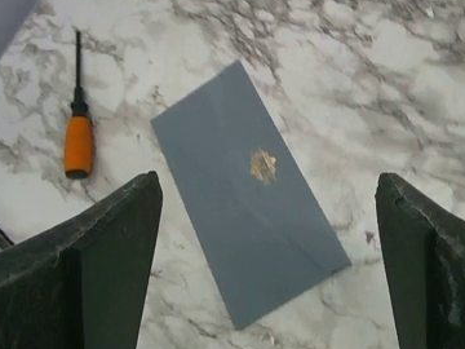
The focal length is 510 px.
How much lateral travel brings the tool tip in line with the orange-handled screwdriver?
A. left by 20.6 cm
B. right by 20.6 cm
A.
How much farther forward along the gripper's pointing direction is the orange-handled screwdriver than the fingertips?
A. 24.9 cm
B. 46.1 cm
A.
